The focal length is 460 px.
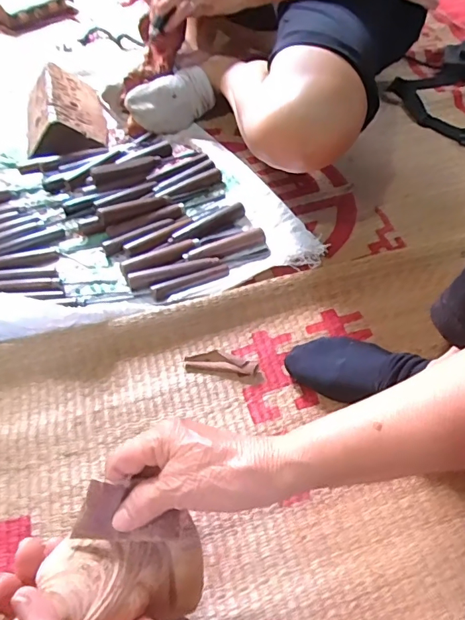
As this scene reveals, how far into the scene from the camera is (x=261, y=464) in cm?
28.7

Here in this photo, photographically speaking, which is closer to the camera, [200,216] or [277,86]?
[277,86]

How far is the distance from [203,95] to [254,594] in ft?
2.317

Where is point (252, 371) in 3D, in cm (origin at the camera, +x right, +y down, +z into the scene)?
(2.1, 6.8, 50.7)

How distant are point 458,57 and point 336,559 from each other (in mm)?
890

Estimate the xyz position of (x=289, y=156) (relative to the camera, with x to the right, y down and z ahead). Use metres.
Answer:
(0.063, -0.168, 0.504)

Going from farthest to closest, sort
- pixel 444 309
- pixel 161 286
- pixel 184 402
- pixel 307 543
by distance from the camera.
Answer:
pixel 161 286, pixel 184 402, pixel 307 543, pixel 444 309

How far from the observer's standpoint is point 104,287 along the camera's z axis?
1.903 ft

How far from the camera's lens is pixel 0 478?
1.462 feet

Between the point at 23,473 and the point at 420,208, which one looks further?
the point at 420,208

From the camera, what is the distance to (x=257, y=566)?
0.403 m

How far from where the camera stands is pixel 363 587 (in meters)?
0.387

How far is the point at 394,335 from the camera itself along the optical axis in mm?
536

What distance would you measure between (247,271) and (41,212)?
312 millimetres

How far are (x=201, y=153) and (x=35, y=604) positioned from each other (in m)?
0.639

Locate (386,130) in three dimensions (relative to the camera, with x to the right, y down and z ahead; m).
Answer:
(0.264, -0.308, 0.791)

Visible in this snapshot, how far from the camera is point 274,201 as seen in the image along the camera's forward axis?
0.676 meters

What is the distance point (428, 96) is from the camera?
0.833 metres

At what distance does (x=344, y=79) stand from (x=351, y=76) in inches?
0.43

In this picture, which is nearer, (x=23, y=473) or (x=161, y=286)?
(x=23, y=473)

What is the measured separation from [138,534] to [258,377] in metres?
0.229

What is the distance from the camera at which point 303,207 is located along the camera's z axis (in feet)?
2.203

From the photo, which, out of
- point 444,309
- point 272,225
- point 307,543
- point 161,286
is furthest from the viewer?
point 272,225
